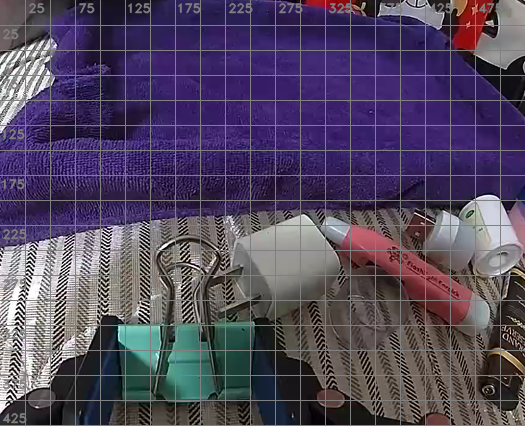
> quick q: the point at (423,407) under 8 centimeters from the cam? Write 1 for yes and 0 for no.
0
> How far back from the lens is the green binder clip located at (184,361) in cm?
about 10 centimeters
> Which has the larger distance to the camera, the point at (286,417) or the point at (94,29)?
the point at (94,29)
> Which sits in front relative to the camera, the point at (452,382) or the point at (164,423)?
the point at (164,423)
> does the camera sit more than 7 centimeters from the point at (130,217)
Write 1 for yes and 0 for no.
1
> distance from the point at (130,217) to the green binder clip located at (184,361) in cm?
about 7 centimeters
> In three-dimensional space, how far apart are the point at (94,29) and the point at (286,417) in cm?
about 25 centimeters
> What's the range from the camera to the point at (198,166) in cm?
about 13 centimeters
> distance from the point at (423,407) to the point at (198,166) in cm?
about 12 centimeters
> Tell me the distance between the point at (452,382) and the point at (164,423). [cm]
about 11 centimeters
